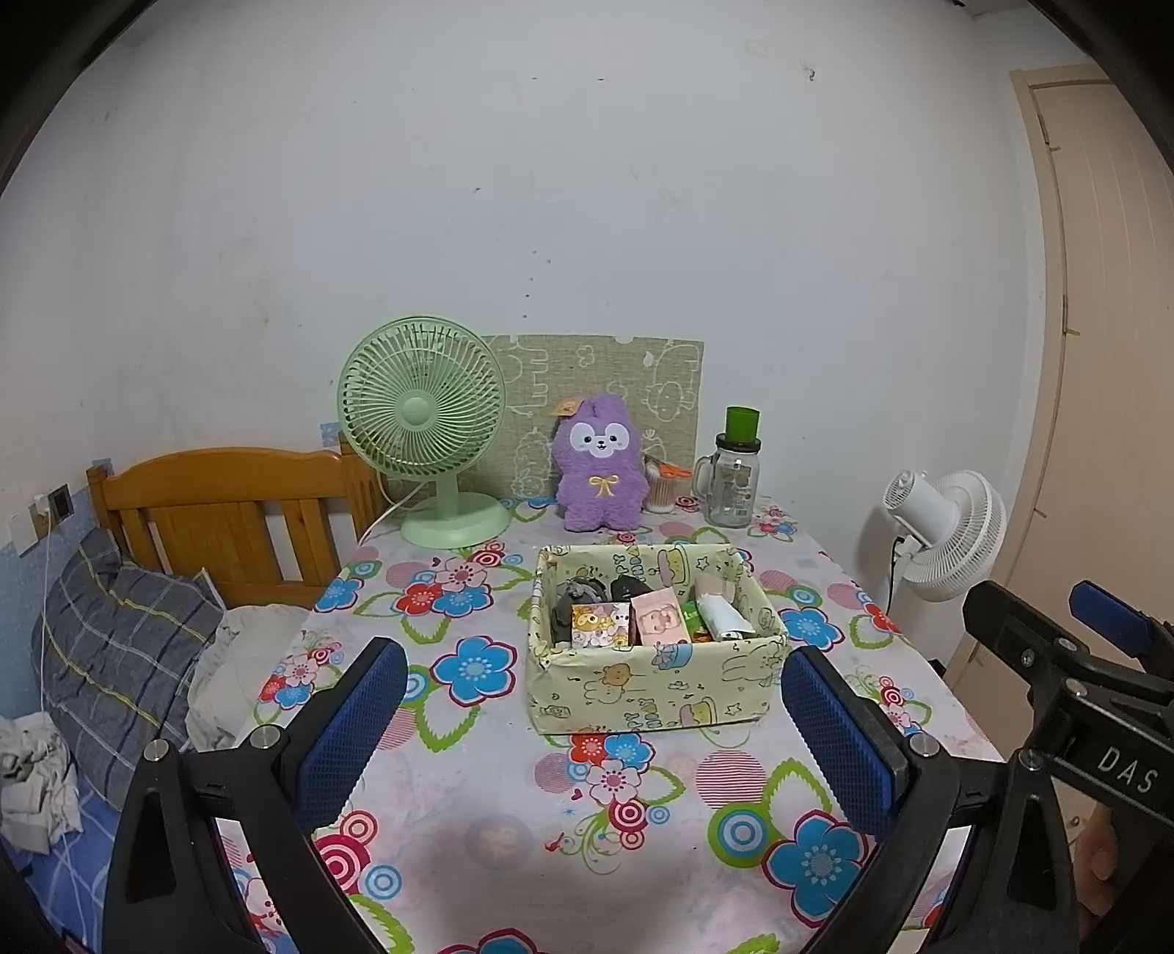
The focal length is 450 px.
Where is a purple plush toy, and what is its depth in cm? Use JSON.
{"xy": [600, 464], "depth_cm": 67.0}
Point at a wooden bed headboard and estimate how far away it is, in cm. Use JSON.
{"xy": [221, 507], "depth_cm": 70.6}
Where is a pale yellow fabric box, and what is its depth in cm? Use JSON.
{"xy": [654, 687], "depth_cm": 31.3}
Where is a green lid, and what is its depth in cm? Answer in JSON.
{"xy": [742, 425], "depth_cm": 64.6}
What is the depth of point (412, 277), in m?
0.627
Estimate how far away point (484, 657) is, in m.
0.423
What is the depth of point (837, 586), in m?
0.541
